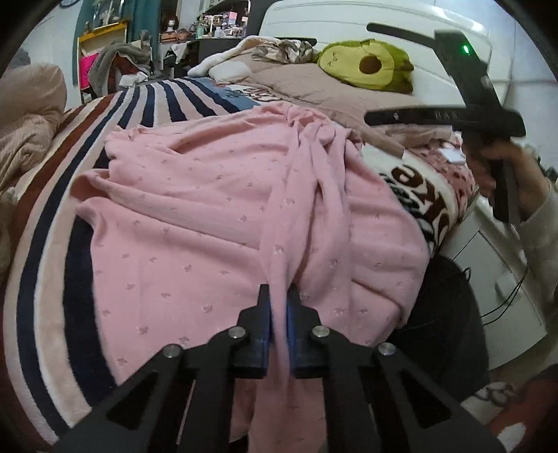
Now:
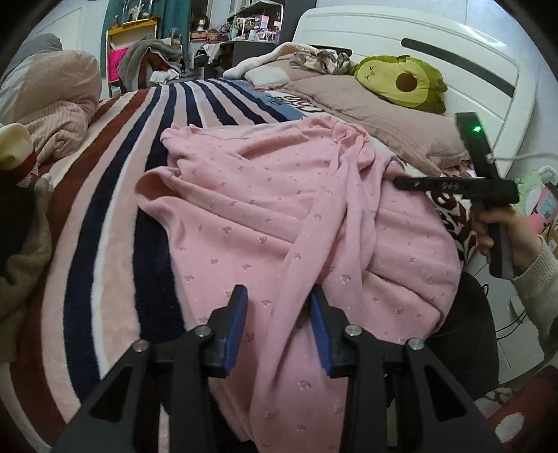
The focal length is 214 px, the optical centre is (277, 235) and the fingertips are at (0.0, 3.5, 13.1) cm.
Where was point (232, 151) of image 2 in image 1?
[165, 145]
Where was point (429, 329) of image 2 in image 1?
[385, 325]
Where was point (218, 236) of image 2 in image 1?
[131, 231]
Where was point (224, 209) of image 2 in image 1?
[137, 204]
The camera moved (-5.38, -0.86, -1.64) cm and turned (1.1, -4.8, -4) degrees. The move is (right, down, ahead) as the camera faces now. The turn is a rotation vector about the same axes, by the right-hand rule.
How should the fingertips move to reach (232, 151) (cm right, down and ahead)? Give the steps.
Match in image 1: (165, 145)
Lens distortion: too large to triangulate
Depth ≈ 24.4 cm
Right of the camera ≈ -5.5 cm
Down from the camera ≈ -10.3 cm
From the fingertips = (right, down, depth) - fingertips = (-5.5, -10.3, 24.4) - (0.0, 3.5, 13.1) = (-5.5, -13.8, 11.3) cm
Between the fingers? no
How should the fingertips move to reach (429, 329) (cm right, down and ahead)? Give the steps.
Match in image 1: (385, 325)
Lens distortion: too large to triangulate
Depth ≈ 14.4 cm
Right of the camera ≈ 13.9 cm
Down from the camera ≈ 8.6 cm
From the fingertips = (right, down, depth) - fingertips = (13.9, 8.6, 14.4) - (0.0, 3.5, 13.1) = (13.9, 5.1, 1.3) cm
Between the fingers? no
